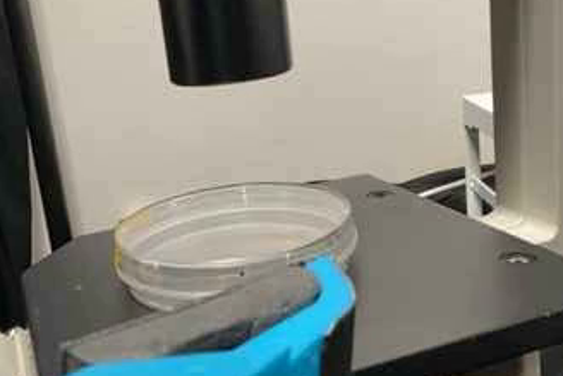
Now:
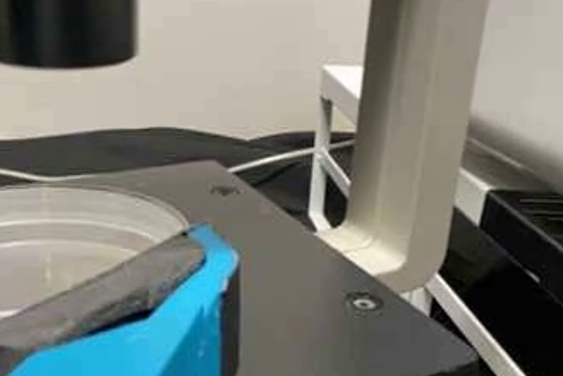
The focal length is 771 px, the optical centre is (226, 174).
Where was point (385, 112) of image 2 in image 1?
[517, 97]
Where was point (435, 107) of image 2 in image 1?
[562, 84]
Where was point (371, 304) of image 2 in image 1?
[525, 260]
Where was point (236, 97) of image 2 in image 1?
[385, 145]
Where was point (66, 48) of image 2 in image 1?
[236, 65]
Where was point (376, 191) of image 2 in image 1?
[520, 174]
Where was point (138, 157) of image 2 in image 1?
hidden
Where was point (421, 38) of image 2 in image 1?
[539, 26]
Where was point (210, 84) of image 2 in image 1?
[358, 136]
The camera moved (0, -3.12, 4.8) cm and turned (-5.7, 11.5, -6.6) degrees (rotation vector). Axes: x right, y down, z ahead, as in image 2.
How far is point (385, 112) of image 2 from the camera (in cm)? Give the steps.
In image 1: (517, 97)
Lens distortion: small
Without the rotation = (517, 97) rotated by (5.7, -11.5, 6.6) degrees = (364, 49)
Parallax in y = 49 - 112 = -63 px
Pixels from centre = 49 - 174 = -125 px
Depth = (focal length * move down - pixels from centre * move ahead) / parallax = (771 * (-3.12) - (-125) * 4.8) / (-63) = (-2405.52 - (-600)) / (-63) = -1805.52 / (-63) = 28.7 cm
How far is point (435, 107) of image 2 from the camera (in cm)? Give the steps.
In image 1: (562, 84)
Lens distortion: small
Without the rotation = (562, 84) rotated by (5.7, -11.5, 6.6) degrees = (406, 42)
Parallax in y = 42 - 107 = -65 px
Pixels from centre = 42 - 174 = -132 px
Depth = (focal length * move down - pixels from centre * move ahead) / parallax = (771 * (-3.12) - (-132) * 4.8) / (-65) = (-2405.52 - (-633.6)) / (-65) = -1771.92 / (-65) = 27.3 cm
